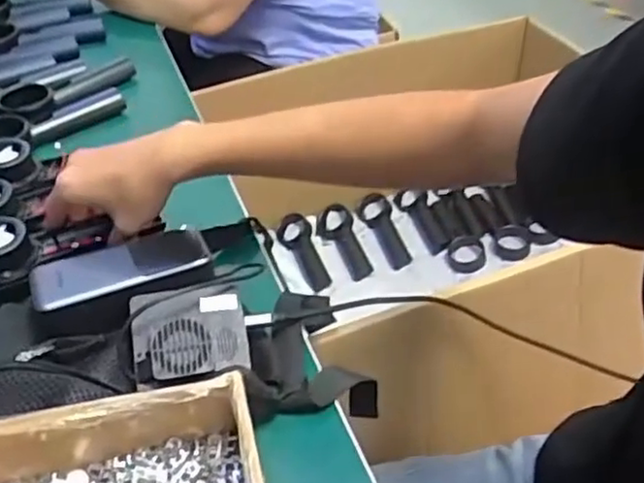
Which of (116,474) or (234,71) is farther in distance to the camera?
(234,71)

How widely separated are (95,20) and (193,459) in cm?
71.2

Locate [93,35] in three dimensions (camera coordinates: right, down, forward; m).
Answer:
(-0.311, -0.281, 0.916)

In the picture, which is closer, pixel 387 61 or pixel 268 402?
pixel 268 402

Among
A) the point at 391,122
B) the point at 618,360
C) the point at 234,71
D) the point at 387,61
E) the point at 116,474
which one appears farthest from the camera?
the point at 234,71

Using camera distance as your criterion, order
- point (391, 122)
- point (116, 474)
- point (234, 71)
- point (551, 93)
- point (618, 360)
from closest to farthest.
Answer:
1. point (551, 93)
2. point (116, 474)
3. point (391, 122)
4. point (618, 360)
5. point (234, 71)

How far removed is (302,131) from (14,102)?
0.44 m

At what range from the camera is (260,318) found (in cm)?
50.4

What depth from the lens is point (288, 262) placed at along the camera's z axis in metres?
1.10

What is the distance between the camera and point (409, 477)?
1.928 feet

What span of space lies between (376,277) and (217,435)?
0.66 meters

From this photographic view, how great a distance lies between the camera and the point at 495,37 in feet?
3.56

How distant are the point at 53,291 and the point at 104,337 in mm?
49

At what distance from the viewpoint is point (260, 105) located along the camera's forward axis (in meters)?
0.98

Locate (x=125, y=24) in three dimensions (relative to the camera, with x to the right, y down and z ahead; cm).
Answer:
(-28.2, -31.1, 96.4)

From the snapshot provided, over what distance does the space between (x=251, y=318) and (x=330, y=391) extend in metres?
0.08

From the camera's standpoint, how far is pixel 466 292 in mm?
638

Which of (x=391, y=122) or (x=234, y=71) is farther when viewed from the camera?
(x=234, y=71)

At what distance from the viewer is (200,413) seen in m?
0.44

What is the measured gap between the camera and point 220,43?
3.750 feet

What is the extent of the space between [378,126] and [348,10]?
28.19 inches

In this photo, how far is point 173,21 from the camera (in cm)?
96.6

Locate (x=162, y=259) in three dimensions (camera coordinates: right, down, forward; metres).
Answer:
(-0.127, 0.014, 0.535)
